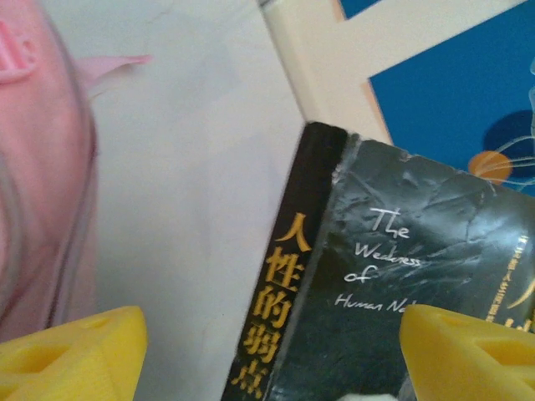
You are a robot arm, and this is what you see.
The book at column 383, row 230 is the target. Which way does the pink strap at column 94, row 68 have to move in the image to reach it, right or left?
Right.

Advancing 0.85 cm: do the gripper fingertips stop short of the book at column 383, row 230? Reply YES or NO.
YES.

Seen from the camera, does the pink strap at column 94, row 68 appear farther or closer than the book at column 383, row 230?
Farther.

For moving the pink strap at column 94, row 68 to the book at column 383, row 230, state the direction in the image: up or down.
Down.

